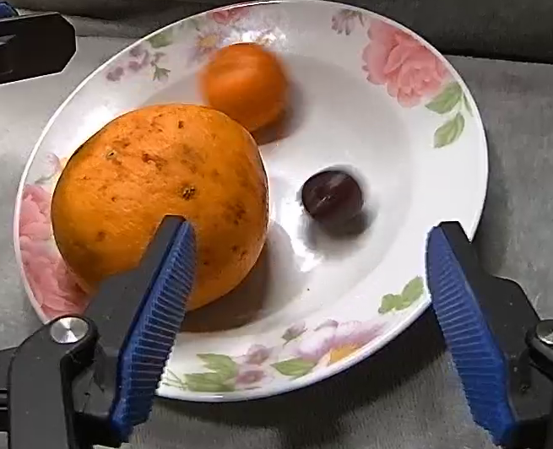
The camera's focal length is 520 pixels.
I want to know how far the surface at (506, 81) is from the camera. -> ~21.3 cm
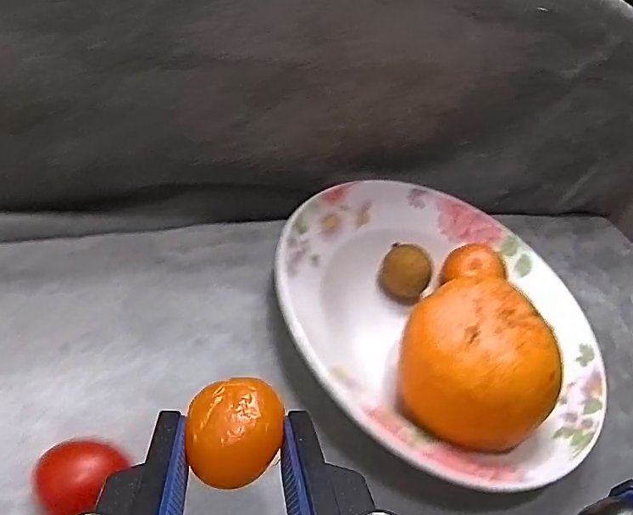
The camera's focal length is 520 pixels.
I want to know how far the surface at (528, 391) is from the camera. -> ~17.6 cm
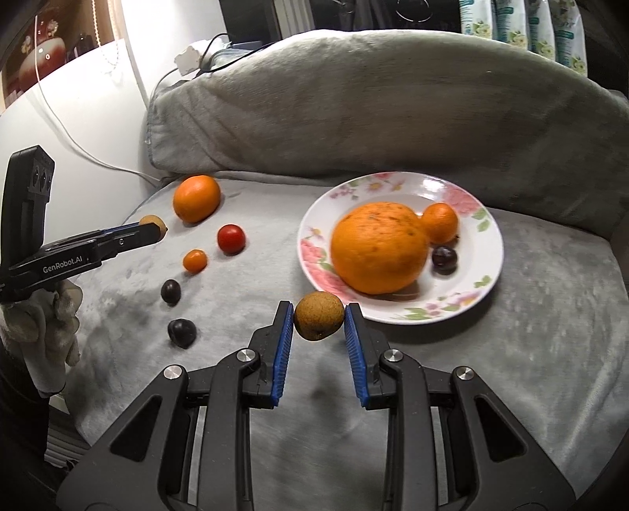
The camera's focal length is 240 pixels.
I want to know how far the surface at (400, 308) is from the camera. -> ~15.2 cm
